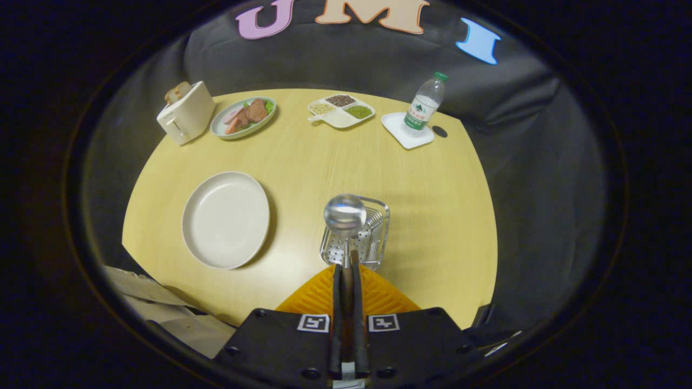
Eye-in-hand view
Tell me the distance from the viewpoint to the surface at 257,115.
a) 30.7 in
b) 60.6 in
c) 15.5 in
c
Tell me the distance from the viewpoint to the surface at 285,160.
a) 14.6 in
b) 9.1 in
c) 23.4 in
a
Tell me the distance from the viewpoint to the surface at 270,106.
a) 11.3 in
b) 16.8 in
b
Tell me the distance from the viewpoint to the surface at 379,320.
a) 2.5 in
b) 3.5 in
a
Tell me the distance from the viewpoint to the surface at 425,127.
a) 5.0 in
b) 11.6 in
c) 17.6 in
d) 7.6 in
c
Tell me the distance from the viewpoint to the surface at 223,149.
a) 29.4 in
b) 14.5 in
b
